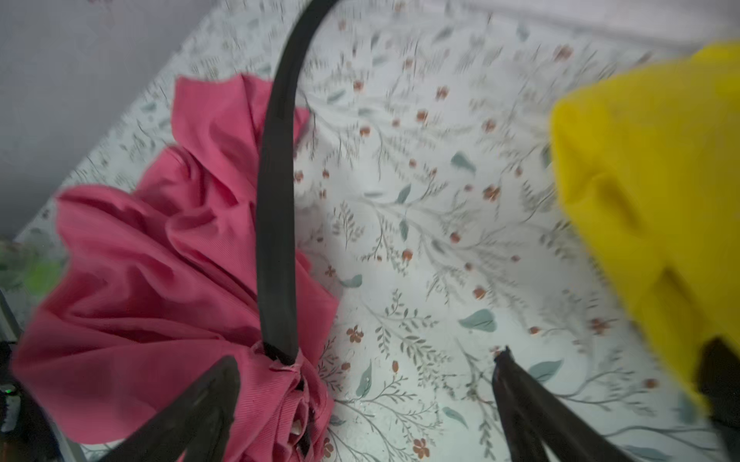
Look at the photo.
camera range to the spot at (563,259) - 24.7 cm
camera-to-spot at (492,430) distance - 21.9 cm
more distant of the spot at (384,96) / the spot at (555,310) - the spot at (384,96)
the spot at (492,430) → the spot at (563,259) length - 15.8 cm
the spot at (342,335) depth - 27.0 cm
